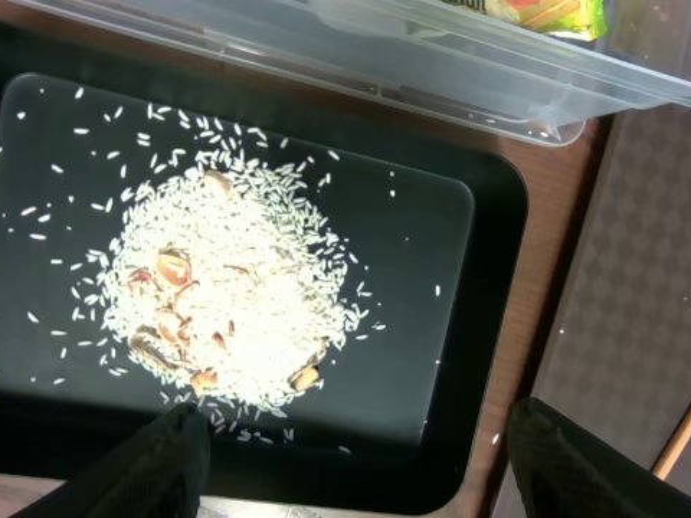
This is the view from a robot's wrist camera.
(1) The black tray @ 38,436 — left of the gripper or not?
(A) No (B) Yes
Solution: B
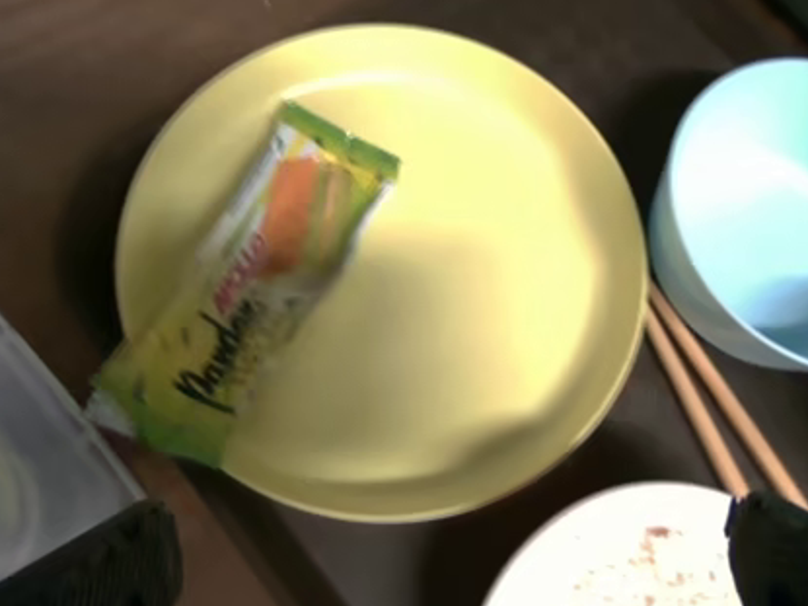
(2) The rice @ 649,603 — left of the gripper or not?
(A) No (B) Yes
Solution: A
